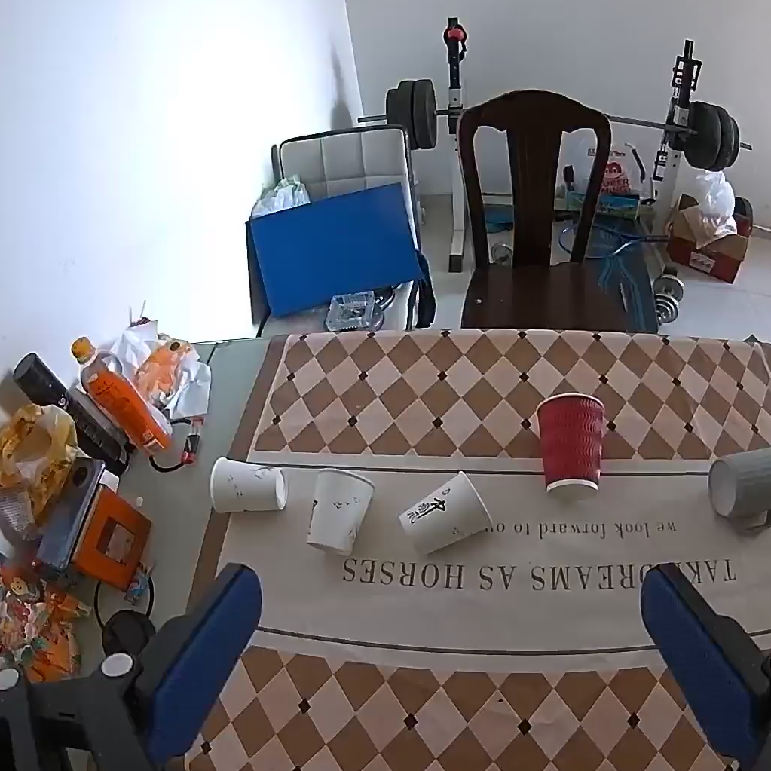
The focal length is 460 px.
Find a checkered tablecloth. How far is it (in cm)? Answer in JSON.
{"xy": [445, 712], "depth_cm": 43.2}
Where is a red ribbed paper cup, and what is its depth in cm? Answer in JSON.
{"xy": [570, 446], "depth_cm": 53.3}
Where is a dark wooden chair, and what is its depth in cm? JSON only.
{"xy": [540, 222], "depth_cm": 126.1}
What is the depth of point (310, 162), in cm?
119.7
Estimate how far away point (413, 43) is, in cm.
162.9
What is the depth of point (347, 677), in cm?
45.9
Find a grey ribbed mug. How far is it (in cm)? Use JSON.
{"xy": [752, 482], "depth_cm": 47.7}
